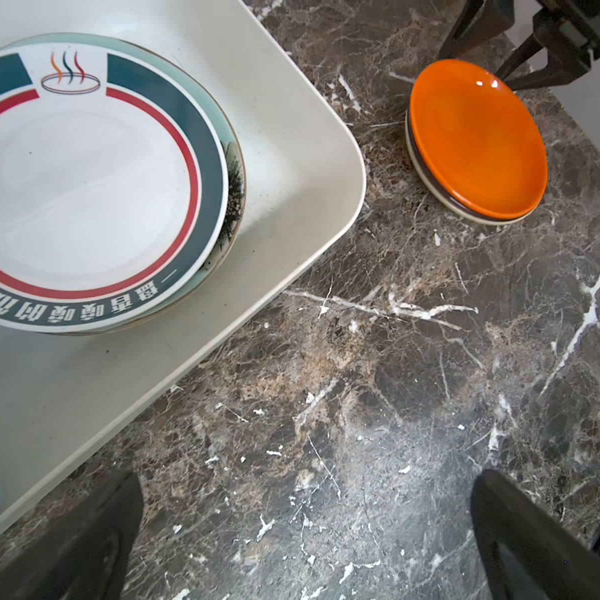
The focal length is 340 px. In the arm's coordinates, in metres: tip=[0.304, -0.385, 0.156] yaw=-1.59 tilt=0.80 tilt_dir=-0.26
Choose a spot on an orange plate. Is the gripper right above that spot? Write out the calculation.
Orange plate: at (477, 136)
Where the gripper would land: (253, 446)
Gap right in the image ~ 0.209 m
Gap up in the image ~ 0.261 m
Image right, in the arm's axes = (cos(yaw), sin(yaw)) = (cos(-1.59), sin(-1.59)) = (-0.019, -1.000)
Image up, in the arm's axes = (-sin(yaw), cos(yaw)) = (1.000, -0.019)
Move = gap right * image right + gap up * image up = 0.209 * (-0.019, -1.000) + 0.261 * (1.000, -0.019) = (0.257, -0.214) m
New position = tip + move = (0.304, -0.385) + (0.257, -0.214) = (0.561, -0.599) m
Length of the move = sqrt(0.257**2 + (-0.214)**2) = 0.334 m
Lined up (within 0.02 m)? 0.334 >= 0.02, so no
